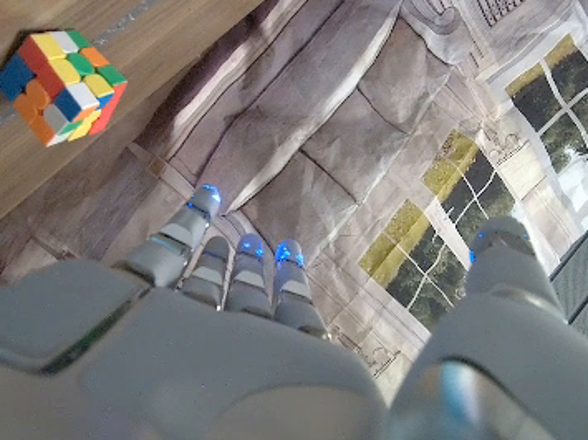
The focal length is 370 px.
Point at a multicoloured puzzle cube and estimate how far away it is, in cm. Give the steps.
Pixel: (62, 83)
Edge pixels: (27, 121), (96, 52)
Size in the image = sqrt((96 - 27)^2 + (121 - 52)^2) = 98 px
True size: about 7.2 cm
Depth = focal length * true size / size in the image = 370 * 7.2 / 98 = 27.2 cm
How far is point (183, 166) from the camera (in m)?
0.593
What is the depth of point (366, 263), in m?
0.685
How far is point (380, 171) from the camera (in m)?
0.693
